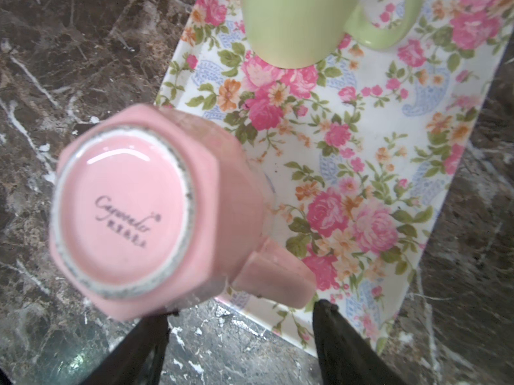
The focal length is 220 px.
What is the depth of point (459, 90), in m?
0.15
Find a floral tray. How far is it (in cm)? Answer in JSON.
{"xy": [368, 130], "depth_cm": 15.9}
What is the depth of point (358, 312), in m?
0.15
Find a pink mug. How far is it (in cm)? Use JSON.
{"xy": [132, 215], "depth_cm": 6.2}
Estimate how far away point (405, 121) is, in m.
0.16
